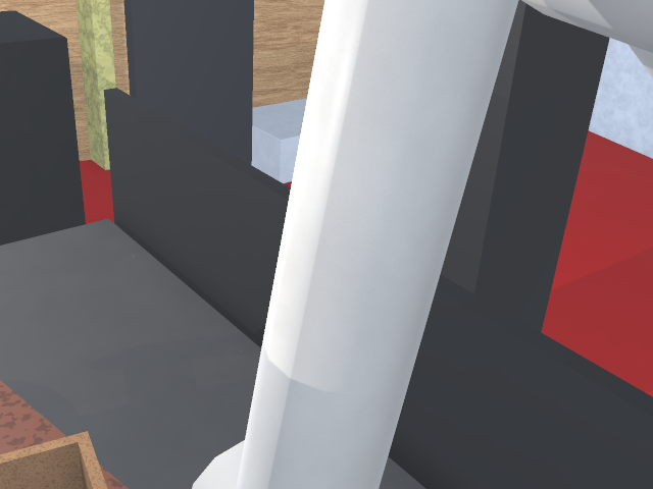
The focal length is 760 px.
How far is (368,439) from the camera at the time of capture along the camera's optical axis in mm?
389

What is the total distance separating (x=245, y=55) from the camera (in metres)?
2.549

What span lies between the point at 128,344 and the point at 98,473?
28.5cm

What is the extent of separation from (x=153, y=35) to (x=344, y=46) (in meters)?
2.140

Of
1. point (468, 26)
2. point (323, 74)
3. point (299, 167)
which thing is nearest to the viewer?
point (468, 26)

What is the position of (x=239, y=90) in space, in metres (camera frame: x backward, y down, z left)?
(-2.590, -0.530, 0.299)

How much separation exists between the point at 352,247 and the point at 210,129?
7.592 feet

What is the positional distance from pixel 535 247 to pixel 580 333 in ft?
2.350

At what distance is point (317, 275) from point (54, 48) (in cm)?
216.7

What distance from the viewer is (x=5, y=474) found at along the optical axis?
0.594 metres

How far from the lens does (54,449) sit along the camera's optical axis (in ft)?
1.985

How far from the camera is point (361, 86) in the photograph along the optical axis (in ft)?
1.020

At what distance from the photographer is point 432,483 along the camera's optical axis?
705mm

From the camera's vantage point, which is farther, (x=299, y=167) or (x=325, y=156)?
(x=299, y=167)

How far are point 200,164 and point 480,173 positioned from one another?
0.814 m

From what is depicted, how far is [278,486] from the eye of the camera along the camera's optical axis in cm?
40.2

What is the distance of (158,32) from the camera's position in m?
2.314

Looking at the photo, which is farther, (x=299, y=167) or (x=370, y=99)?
(x=299, y=167)

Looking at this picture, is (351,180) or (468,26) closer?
(468,26)

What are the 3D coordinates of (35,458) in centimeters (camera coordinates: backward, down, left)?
(-60.0, 17.1, 23.2)

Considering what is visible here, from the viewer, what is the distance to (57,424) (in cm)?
73.7

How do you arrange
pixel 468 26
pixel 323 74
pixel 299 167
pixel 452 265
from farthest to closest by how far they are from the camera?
pixel 452 265 → pixel 299 167 → pixel 323 74 → pixel 468 26

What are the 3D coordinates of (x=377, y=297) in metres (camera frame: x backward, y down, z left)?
(-0.347, 0.025, -0.023)
